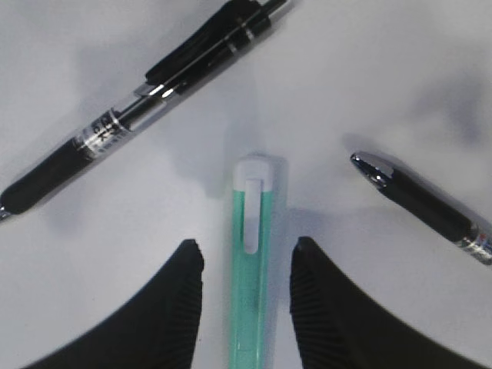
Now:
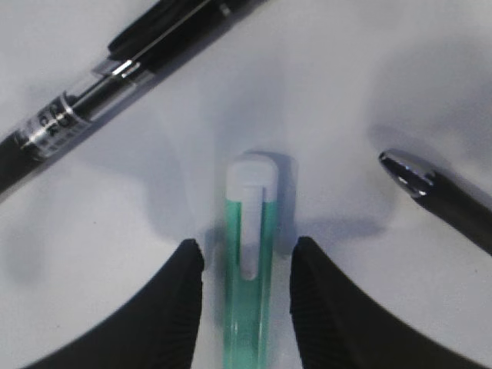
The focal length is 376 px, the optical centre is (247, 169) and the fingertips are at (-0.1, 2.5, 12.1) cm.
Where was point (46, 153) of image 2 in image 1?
[96, 154]
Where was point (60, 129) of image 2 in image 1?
[108, 136]
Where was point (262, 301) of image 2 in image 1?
[261, 273]
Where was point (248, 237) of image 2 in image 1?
[250, 219]
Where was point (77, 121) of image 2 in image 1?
[121, 129]
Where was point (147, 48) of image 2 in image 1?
[176, 76]
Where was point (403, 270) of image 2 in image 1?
[375, 251]
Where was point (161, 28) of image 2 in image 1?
[187, 60]
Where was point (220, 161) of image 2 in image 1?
[228, 162]
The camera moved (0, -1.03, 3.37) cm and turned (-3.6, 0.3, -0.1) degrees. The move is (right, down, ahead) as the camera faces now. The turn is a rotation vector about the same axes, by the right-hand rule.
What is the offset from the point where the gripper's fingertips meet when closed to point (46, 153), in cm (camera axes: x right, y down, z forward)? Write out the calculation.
Match in image 1: (96, 154)
Lens distortion: small
Corrected for the turn = (96, 154) rotated by (3.6, -0.3, 0.1) degrees = (93, 130)
Parallax in x = 93 - 46 = 47 px
Pixels from centre = 93 - 247 = -154 px
Depth = (focal length * move right - pixels from centre * move ahead) / parallax = (376 * 0 - (-154) * 3.37) / 47 = (0 - (-518.98)) / 47 = 518.98 / 47 = 11.0 cm
Right of the camera = (x - centre x) * depth / focal length = (46 - 247) * 11.0 / 376 = -5.9 cm
Down from the camera = (y - centre y) * depth / focal length = (153 - 169) * 11.0 / 376 = -0.5 cm
From the fingertips = (right, down, depth) - fingertips = (-5.9, -0.5, 11.0) - (-0.1, 2.5, 12.1) = (-5.8, -3.0, -1.1) cm
Between the fingers? no
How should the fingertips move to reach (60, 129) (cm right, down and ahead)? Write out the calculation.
Match in image 1: (108, 136)
Lens distortion: small
Corrected for the turn = (108, 136) rotated by (3.6, -0.3, 0.1) degrees = (105, 112)
Parallax in x = 105 - 60 = 45 px
Pixels from centre = 105 - 247 = -142 px
Depth = (focal length * move right - pixels from centre * move ahead) / parallax = (376 * 0 - (-142) * 3.37) / 45 = (0 - (-478.54)) / 45 = 478.54 / 45 = 10.6 cm
Right of the camera = (x - centre x) * depth / focal length = (60 - 247) * 10.6 / 376 = -5.3 cm
Down from the camera = (y - centre y) * depth / focal length = (129 - 169) * 10.6 / 376 = -1.1 cm
From the fingertips = (right, down, depth) - fingertips = (-5.3, -1.1, 10.6) - (-0.1, 2.5, 12.1) = (-5.2, -3.6, -1.5) cm
Between the fingers? no
